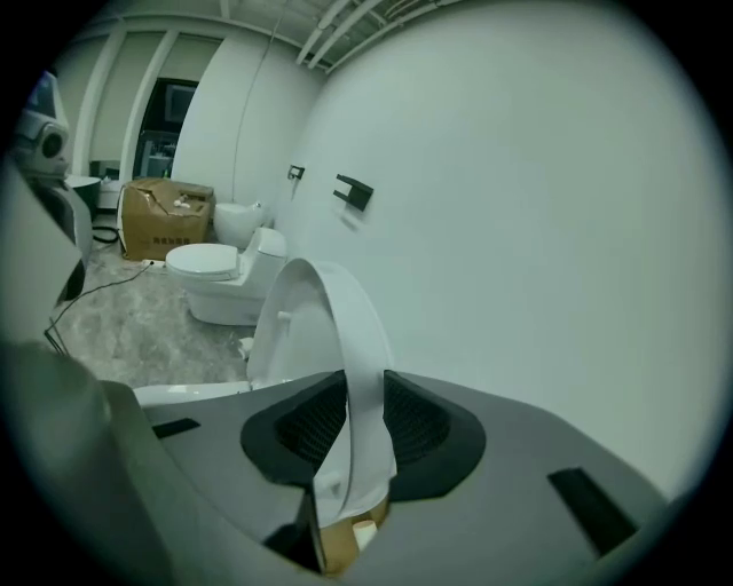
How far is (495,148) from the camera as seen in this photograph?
0.298 metres

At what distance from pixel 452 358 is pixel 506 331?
141 mm

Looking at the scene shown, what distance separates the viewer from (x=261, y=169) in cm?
193.3

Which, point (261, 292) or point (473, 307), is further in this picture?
point (261, 292)

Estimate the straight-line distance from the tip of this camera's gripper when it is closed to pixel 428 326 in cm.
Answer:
37.2

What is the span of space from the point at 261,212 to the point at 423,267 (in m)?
2.081

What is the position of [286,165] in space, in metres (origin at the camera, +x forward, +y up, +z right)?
(1.959, 1.695, -1.080)

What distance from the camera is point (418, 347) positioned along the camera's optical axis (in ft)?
1.473

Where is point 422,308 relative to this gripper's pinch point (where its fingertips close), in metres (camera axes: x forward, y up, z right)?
(0.345, -0.001, 0.160)

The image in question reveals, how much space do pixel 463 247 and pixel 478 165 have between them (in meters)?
0.225

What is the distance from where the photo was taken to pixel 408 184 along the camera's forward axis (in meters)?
0.504

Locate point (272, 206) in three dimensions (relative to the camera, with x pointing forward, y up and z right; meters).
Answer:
(2.201, 1.194, -1.361)

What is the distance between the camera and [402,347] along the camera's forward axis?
0.489 m

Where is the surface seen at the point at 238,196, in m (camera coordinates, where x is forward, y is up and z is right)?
(1.978, 1.326, -1.818)

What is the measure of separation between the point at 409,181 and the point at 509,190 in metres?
0.304

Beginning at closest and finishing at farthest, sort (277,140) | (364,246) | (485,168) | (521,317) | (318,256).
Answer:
(521,317) < (485,168) < (364,246) < (318,256) < (277,140)

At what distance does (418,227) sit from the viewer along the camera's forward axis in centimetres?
47.2

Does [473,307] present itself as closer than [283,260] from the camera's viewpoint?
Yes

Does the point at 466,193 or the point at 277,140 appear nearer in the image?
the point at 466,193

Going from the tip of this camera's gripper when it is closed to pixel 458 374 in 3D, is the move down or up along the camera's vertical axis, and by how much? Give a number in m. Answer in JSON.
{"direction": "down", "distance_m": 0.154}

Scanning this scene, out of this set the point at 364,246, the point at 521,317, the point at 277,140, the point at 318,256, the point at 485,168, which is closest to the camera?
the point at 521,317

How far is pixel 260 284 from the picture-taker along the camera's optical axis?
37.16 inches

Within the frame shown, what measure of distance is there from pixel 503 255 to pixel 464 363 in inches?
10.12

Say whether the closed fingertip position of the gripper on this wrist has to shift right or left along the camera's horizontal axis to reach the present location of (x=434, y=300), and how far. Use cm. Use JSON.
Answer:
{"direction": "right", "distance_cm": 18.5}

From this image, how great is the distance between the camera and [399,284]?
20.27 inches

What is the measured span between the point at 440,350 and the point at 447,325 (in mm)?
68

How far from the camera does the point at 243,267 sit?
0.950 m
